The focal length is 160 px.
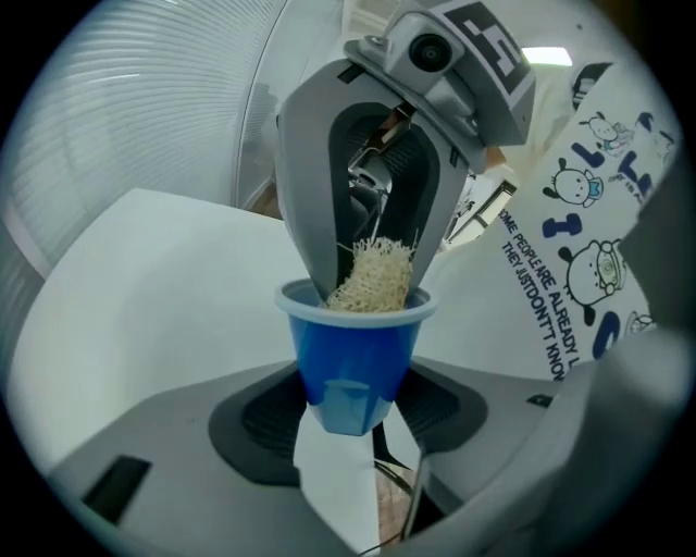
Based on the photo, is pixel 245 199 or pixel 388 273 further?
pixel 245 199

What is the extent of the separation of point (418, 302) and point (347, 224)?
46 mm

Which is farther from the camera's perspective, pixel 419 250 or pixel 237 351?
pixel 237 351

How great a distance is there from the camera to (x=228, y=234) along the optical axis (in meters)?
0.249

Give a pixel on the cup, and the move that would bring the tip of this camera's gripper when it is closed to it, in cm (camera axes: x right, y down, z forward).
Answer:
(355, 347), offset (-0.6, -3.5, -7.0)

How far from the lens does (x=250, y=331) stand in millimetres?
183

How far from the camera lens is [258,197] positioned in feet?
5.104

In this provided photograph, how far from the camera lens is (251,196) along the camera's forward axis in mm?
1325

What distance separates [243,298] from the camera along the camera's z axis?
20.2 cm

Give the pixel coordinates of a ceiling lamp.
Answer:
(546, 56)

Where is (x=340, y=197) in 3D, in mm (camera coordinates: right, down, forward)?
(-2, -33, 65)

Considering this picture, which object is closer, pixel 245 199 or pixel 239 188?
pixel 239 188

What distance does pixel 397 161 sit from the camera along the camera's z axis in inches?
3.33

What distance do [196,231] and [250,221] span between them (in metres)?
0.104

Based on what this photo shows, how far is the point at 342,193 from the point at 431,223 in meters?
0.053

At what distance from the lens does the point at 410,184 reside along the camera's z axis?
84 mm

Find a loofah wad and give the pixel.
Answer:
(376, 274)

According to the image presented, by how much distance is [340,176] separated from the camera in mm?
63

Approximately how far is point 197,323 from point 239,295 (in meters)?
0.067

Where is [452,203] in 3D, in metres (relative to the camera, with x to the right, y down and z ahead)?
(0.065, -0.044, 0.085)
